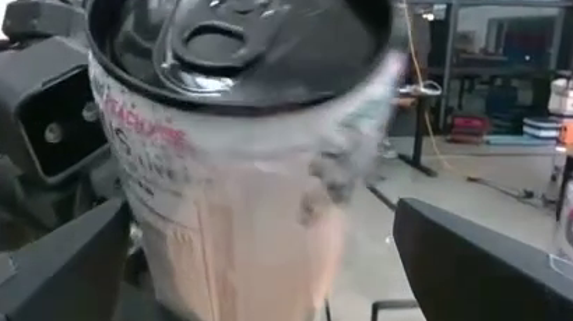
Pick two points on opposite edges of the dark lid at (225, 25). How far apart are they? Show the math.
Actual size ≈ 5.3 cm
Edge pixels: (90, 25), (390, 25)
Size in pixels = 390 - 90 = 300 px
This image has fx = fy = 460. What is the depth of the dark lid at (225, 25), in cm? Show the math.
Distance from the camera = focal length · actual size / size in pixels = 460 · 5.3 / 300 = 8.1 cm
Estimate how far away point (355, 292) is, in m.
2.280
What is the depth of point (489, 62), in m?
4.593
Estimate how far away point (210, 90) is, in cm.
7.3
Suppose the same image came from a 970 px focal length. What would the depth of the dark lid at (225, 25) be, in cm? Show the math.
Distance from the camera = focal length · actual size / size in pixels = 970 · 5.3 / 300 = 17.1 cm
